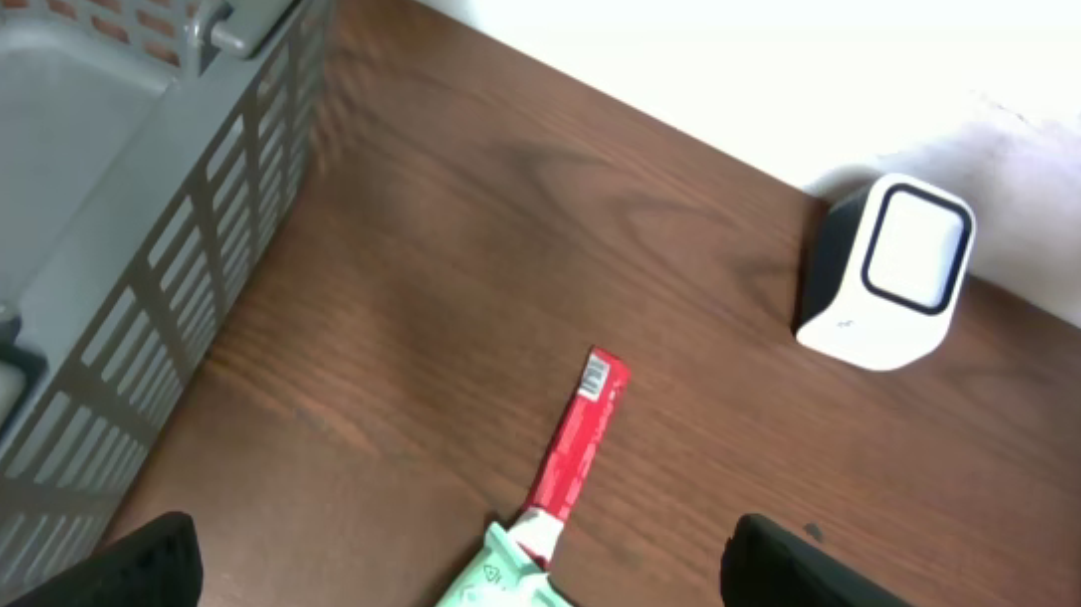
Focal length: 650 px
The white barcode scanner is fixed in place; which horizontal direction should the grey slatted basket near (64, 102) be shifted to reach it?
Right.
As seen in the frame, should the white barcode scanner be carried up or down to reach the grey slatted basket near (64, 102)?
Up.
